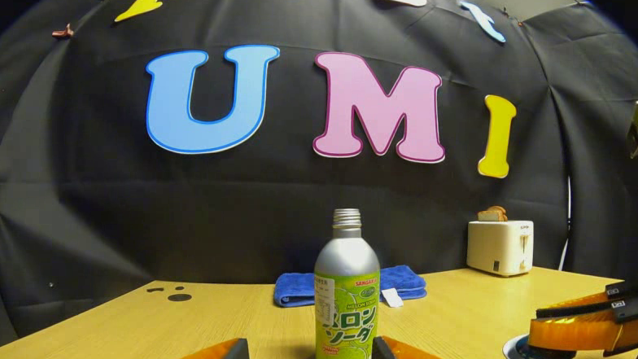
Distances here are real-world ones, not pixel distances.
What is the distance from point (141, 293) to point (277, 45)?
2.537 feet

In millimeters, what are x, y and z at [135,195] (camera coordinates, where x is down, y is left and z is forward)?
(24, 433, 506)

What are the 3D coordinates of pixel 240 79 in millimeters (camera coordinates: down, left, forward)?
(-274, 178, 553)

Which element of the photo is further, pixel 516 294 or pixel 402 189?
pixel 402 189

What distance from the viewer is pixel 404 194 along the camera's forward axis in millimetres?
640

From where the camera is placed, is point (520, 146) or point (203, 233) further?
point (520, 146)

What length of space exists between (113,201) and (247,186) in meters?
0.350

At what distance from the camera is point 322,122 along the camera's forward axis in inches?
23.23

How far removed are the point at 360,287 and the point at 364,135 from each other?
0.468m

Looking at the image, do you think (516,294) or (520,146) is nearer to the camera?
(516,294)

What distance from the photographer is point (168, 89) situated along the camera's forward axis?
51.7 cm

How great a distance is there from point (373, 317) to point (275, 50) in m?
0.649

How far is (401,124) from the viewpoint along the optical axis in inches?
24.62

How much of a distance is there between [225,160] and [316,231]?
0.283m

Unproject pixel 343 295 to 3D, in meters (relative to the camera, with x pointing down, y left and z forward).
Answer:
(0.113, -0.022, 0.204)

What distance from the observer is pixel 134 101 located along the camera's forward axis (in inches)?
19.58

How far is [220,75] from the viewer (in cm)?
54.5

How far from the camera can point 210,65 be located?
1.777ft

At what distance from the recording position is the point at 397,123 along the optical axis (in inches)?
24.41

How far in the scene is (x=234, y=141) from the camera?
54.7 centimetres

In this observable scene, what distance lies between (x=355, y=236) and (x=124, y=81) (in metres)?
0.695
